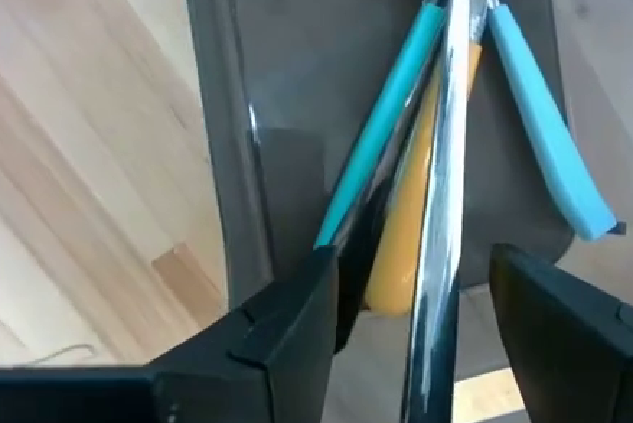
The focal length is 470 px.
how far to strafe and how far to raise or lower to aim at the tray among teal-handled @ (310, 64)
left by 3.5 cm; up by 3.9 cm
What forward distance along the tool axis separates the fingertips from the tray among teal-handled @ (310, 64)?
7.2 cm
